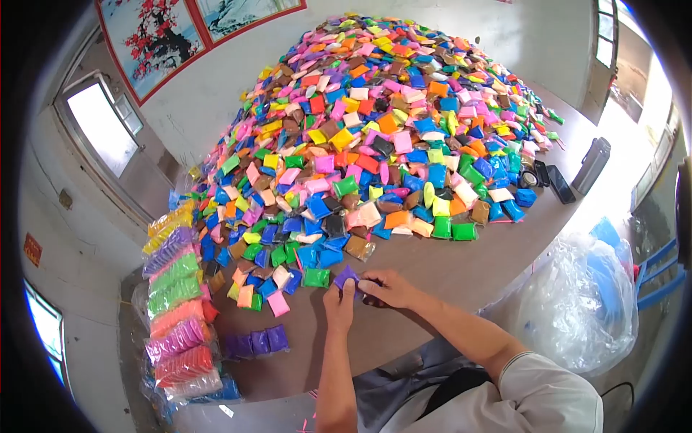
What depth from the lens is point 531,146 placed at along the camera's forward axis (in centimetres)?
58.5

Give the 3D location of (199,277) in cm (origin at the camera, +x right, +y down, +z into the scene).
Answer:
(-48.6, 19.9, 53.5)

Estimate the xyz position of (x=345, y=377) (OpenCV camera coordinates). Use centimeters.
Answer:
(-2.2, 32.0, 34.3)

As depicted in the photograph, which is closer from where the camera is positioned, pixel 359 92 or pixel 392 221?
pixel 392 221

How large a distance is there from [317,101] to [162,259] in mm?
742

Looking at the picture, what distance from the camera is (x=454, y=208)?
0.544 metres

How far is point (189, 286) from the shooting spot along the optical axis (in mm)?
469

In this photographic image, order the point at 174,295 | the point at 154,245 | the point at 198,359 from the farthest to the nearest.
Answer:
the point at 154,245, the point at 174,295, the point at 198,359

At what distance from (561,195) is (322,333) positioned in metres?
0.827

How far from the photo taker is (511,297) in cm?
72.5

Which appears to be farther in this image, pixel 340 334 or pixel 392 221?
pixel 392 221

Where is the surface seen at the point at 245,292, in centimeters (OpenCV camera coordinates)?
(-29.3, 20.8, 50.1)

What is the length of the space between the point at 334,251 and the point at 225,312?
363mm

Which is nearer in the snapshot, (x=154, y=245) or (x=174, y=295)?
(x=174, y=295)

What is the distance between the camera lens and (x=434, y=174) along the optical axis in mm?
563

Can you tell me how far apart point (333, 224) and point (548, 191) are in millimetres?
678

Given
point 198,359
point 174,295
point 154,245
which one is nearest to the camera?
point 198,359

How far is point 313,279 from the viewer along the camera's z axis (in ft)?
1.647

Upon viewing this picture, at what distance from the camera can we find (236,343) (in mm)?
434

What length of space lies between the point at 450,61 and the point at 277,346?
105.2 cm

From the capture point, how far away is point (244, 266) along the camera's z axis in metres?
0.552

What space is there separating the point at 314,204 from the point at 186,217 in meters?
0.467

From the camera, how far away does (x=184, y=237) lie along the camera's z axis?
1.770 ft
